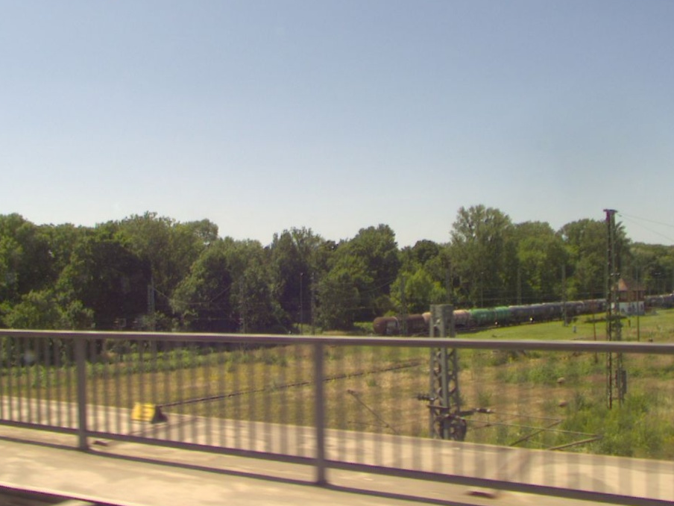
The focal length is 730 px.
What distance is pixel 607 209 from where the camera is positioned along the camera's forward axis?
54003 millimetres

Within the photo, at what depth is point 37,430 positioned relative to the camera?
6.83 m

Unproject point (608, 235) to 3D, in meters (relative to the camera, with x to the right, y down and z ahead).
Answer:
(18.93, -1.06, 54.66)

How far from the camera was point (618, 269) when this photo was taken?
54.7 meters

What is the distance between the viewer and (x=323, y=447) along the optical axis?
143ft

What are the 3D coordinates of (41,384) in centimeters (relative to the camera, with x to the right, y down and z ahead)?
(-271, 115, 638)

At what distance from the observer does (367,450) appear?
139ft

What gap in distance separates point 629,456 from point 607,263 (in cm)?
1695

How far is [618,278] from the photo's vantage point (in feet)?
179

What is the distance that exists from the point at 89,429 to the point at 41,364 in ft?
2.67

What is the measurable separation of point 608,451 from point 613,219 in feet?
63.7

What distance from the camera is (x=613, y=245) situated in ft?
178

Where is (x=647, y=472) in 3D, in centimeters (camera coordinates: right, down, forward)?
(1531, 1061, 3779)

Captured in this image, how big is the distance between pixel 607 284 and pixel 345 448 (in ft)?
76.8

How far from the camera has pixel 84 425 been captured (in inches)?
237

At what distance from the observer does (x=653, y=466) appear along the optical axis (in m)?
39.8
